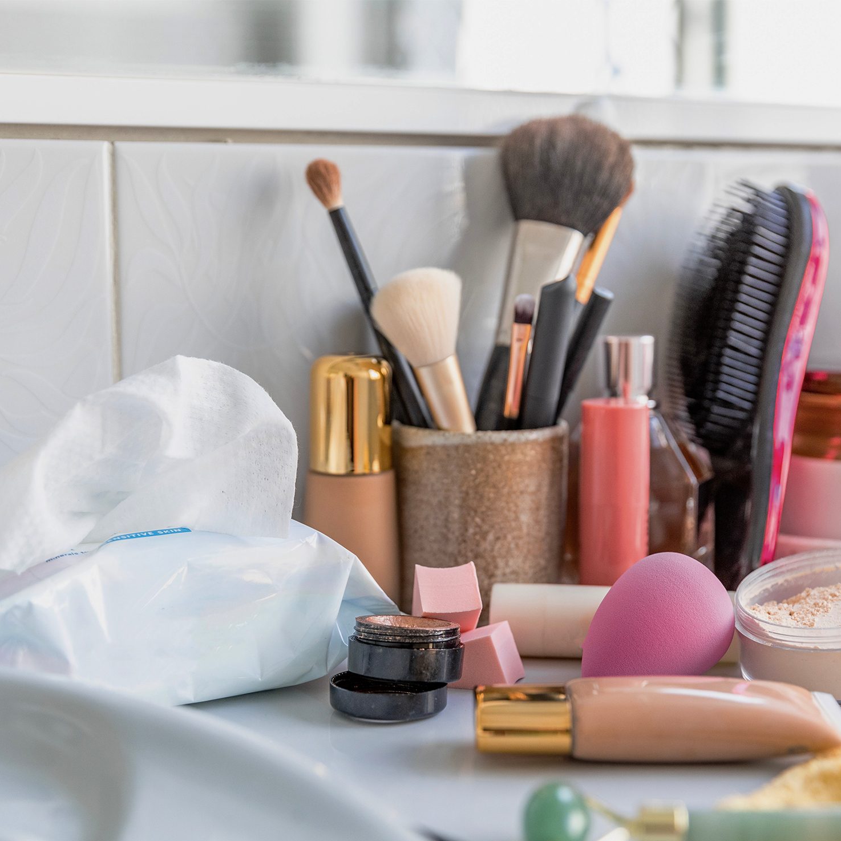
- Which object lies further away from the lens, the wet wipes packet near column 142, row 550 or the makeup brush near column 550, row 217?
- The makeup brush
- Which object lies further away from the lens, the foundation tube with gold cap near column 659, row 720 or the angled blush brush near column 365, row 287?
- The angled blush brush
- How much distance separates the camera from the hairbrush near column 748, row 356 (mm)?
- About 646 mm
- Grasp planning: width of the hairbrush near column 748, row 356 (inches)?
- About 2 in
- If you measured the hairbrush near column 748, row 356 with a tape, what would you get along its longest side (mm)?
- About 164 mm
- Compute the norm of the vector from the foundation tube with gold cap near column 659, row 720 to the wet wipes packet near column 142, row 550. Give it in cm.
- About 18 cm
